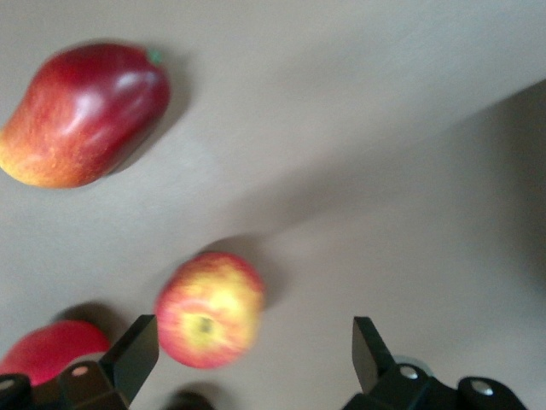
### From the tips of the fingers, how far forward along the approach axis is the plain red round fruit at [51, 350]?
5.8 centimeters

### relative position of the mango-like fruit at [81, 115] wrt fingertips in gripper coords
Left 10.0 centimeters, up 11.3 centimeters and forward 3.2 centimeters

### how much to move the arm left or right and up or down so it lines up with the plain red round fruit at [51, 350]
Left 14.4 centimeters and down 4.1 centimeters

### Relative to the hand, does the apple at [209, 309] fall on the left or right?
Left

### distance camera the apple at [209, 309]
20.3 centimeters

